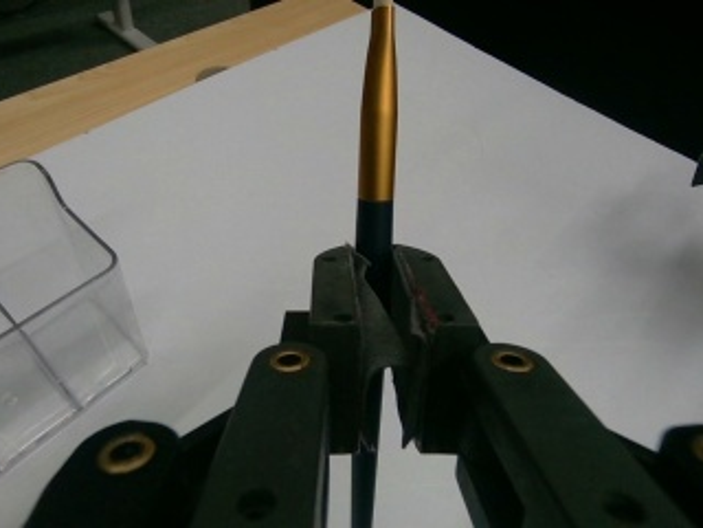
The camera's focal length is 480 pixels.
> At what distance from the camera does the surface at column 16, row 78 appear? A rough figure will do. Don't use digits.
One hundred forty centimetres.
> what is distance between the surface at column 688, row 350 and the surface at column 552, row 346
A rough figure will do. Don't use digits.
Ten centimetres.
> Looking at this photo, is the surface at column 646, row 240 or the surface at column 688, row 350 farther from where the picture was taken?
The surface at column 646, row 240.
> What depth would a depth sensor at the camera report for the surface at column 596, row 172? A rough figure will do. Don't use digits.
Forty-three centimetres.
